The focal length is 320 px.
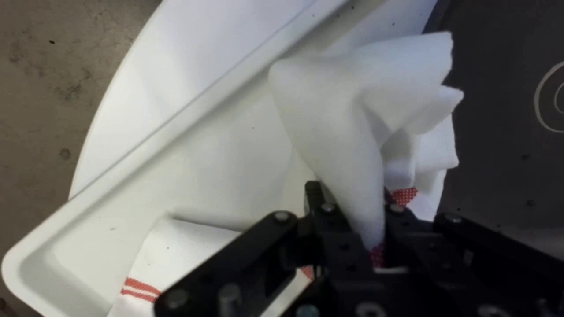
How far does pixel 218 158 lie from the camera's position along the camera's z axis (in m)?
0.252

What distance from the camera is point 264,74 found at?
0.232 m

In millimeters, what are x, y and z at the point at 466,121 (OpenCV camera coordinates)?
(144, -29, 252)

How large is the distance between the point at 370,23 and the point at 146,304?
0.949 ft

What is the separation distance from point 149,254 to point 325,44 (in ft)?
0.677

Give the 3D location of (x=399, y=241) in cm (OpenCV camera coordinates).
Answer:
(4.0, 2.8, 10.9)

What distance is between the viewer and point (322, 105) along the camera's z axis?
13.5 cm

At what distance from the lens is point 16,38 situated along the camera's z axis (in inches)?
37.67

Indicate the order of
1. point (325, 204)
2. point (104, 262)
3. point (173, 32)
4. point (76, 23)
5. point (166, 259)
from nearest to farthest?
point (325, 204)
point (173, 32)
point (166, 259)
point (104, 262)
point (76, 23)

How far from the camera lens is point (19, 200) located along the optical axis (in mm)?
1125

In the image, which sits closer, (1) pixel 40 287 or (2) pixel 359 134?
(2) pixel 359 134

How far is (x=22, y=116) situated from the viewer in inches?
40.58

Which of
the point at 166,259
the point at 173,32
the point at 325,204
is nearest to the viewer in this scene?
the point at 325,204

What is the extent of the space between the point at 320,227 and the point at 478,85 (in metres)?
0.201

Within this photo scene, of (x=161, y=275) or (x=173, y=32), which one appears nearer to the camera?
(x=173, y=32)

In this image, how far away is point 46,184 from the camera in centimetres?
110.6

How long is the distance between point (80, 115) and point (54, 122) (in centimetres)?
8.9

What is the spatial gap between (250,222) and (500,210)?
8.42 inches

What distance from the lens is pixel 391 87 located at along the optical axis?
0.438ft

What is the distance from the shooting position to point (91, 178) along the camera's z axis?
0.249 metres

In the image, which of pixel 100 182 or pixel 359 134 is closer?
pixel 359 134

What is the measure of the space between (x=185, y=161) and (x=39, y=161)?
43.57 inches

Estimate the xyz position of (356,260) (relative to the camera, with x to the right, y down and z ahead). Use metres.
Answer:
(0.021, 0.029, 0.092)
